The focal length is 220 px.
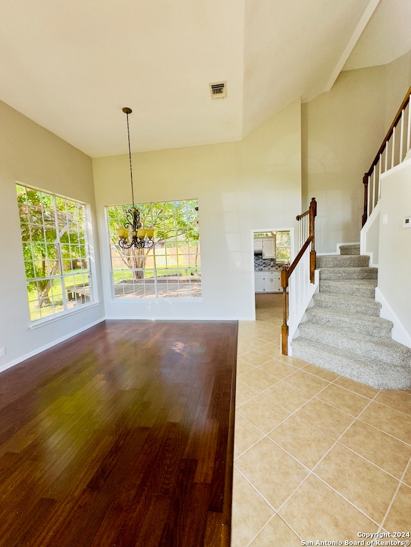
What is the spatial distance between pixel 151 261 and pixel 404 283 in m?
4.43

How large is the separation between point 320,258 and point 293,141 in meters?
2.39

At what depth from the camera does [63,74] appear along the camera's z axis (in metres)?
2.73

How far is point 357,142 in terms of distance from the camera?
4574mm

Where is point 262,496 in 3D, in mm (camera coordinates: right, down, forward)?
(351, 1378, 1372)

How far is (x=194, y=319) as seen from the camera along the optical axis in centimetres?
506

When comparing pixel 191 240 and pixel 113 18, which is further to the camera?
pixel 191 240

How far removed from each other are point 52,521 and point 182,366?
1.84 m

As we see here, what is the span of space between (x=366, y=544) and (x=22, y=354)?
4293 millimetres

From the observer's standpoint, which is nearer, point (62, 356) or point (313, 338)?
point (313, 338)

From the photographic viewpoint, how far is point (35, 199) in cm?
379

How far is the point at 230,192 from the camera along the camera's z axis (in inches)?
184

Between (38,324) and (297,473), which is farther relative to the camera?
(38,324)

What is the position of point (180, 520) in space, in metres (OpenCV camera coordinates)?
(-0.15, 1.42, 1.28)

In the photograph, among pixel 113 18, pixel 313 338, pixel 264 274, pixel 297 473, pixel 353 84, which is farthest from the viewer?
pixel 264 274

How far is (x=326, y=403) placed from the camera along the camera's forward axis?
2133 millimetres

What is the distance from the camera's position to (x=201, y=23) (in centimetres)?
223

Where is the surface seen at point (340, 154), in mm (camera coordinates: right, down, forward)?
(2821, -2504, 4652)

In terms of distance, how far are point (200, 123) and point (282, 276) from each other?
3.11m

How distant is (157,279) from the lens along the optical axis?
525 centimetres

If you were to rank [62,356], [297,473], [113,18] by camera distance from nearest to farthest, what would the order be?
[297,473], [113,18], [62,356]

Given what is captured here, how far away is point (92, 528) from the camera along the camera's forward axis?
49.4 inches

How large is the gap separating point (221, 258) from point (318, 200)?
95.6 inches
